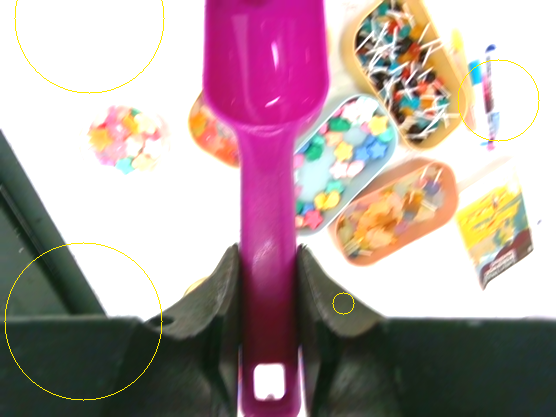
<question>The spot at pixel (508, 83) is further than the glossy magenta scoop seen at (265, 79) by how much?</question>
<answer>Looks like 13.0 inches.</answer>
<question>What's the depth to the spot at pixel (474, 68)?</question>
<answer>The depth is 18.0 inches.</answer>
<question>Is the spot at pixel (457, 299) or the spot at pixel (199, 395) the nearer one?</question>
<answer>The spot at pixel (199, 395), I think.</answer>
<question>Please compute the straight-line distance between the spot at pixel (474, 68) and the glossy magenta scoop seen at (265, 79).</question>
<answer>They're about 16.7 inches apart.</answer>
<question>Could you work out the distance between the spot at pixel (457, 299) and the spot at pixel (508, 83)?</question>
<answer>Just about 14.4 inches.</answer>
